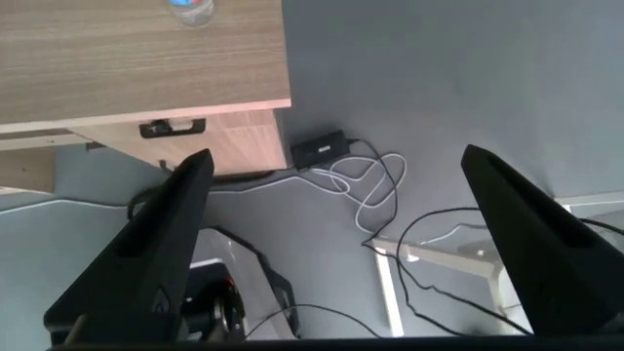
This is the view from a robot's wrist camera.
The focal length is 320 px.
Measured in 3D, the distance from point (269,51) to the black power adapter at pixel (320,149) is 29.9 in.
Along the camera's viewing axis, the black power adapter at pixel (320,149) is 47.5 in out.
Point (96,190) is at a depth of 43.7 in.
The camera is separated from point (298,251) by 46.2 in.
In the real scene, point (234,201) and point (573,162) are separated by 55.4 in, point to point.
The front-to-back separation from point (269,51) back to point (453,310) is 28.1 in.
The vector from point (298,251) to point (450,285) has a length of 23.0 in.
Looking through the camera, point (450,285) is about 46.9 in away.
